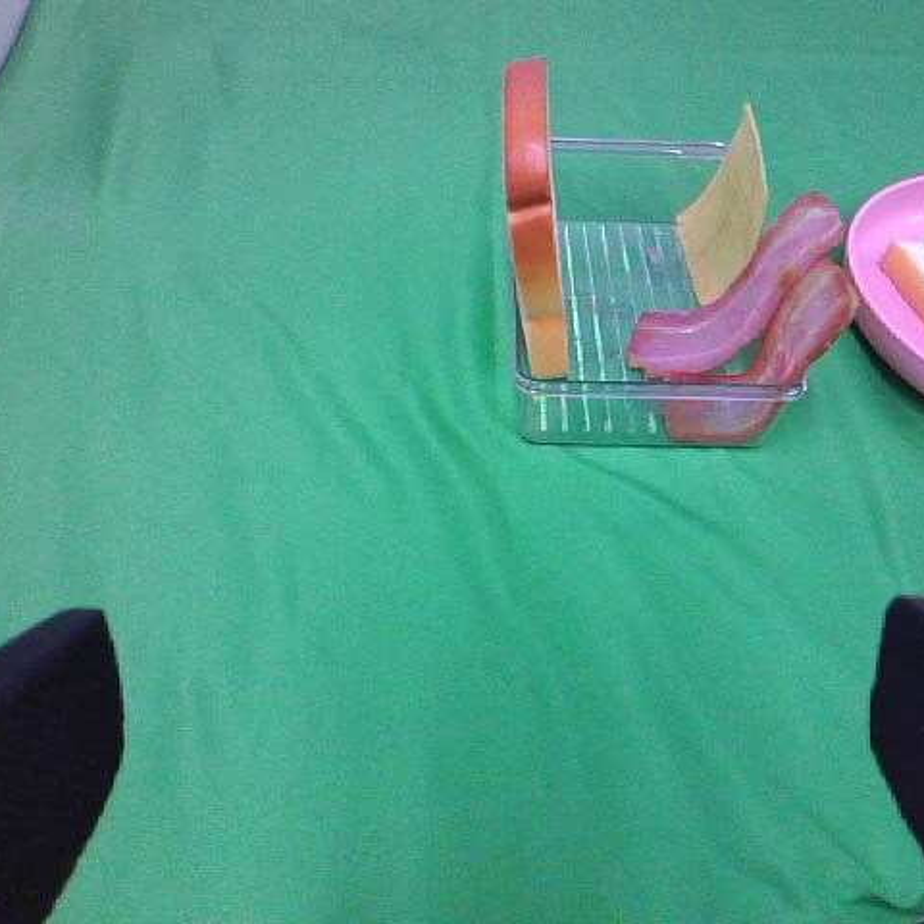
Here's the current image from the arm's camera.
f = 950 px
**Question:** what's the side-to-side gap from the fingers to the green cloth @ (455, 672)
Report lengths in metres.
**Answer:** 0.014 m to the left, approximately.

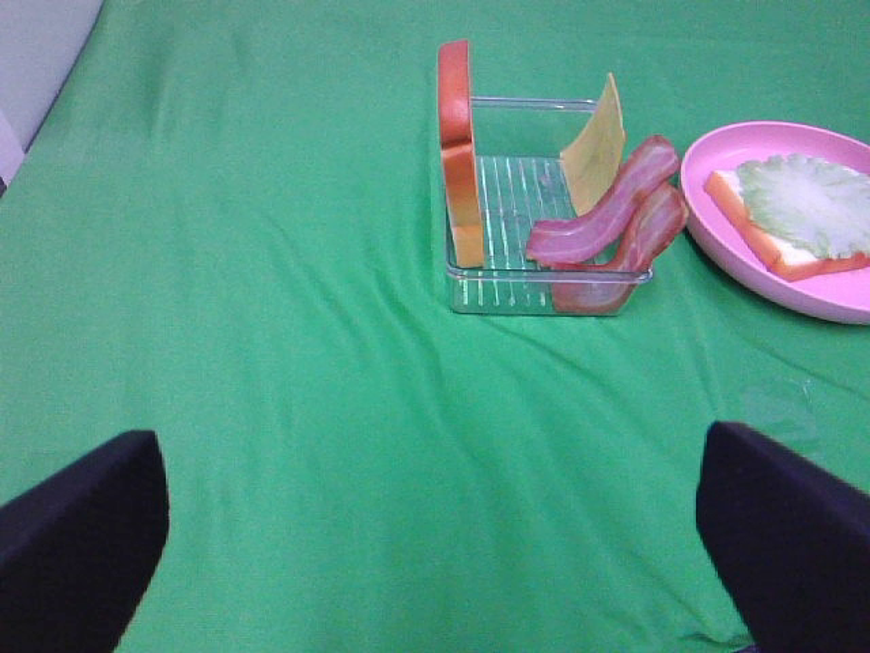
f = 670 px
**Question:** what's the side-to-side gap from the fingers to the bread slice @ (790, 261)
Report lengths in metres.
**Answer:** 0.259 m to the right, approximately.

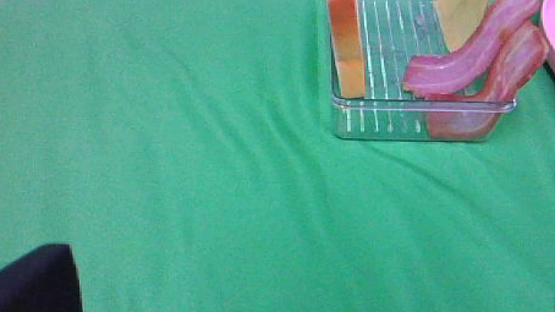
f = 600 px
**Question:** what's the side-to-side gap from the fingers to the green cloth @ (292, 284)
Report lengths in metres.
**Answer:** 0.014 m to the left, approximately.

